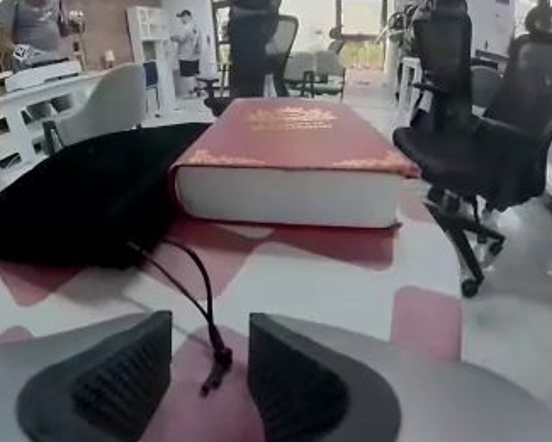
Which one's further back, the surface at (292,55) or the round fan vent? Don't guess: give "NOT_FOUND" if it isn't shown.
NOT_FOUND
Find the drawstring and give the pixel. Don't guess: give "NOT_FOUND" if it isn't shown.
(219,357)
